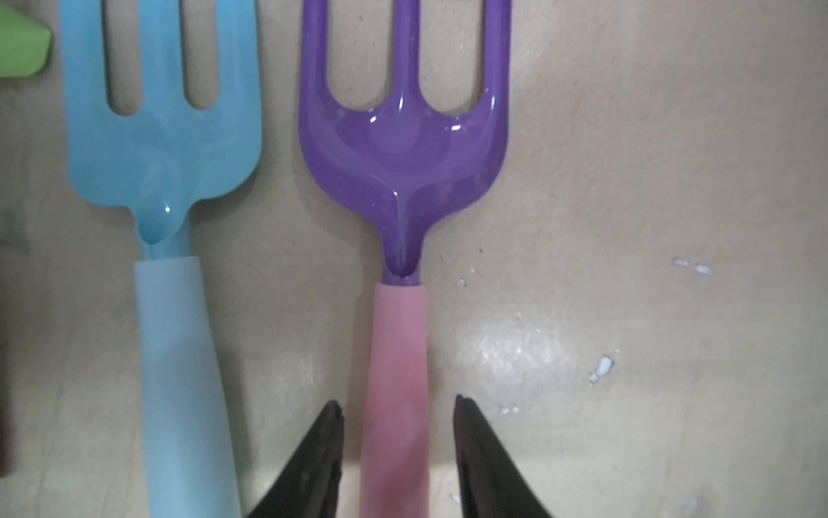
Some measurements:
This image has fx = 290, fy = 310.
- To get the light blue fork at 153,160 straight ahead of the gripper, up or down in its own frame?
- Up.
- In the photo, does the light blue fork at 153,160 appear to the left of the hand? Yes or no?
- Yes.
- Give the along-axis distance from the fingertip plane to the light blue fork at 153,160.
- 3.4 centimeters.
